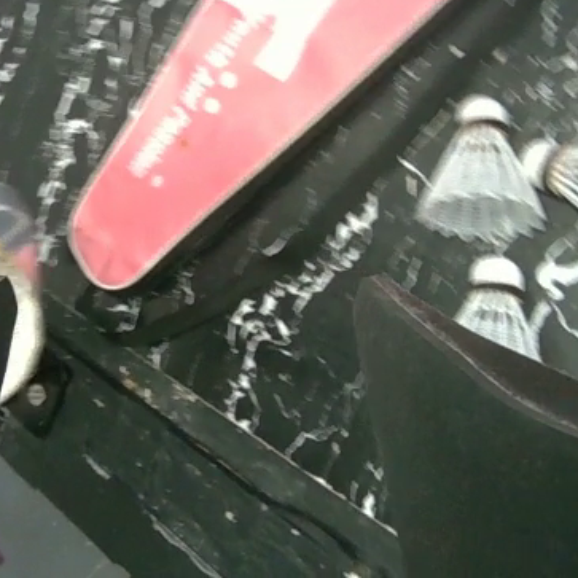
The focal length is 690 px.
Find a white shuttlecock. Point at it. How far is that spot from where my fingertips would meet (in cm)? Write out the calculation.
Where the fingertips would meet: pixel (182, 295), depth: about 14.9 cm
White shuttlecock: pixel (483, 203), depth: about 37.0 cm
Forward = object depth - fingertip depth = 37.0 - 14.9 = 22.1 cm
Right of the fingertips: about 15.9 cm
Down from the fingertips: about -2.0 cm
Distance = sqrt(forward^2 + right^2 + down^2) = sqrt(22.1^2 + 15.9^2 + (-2.0)^2) = 27.3 cm
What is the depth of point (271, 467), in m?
0.474
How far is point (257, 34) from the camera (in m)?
0.506
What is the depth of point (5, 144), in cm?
70.7
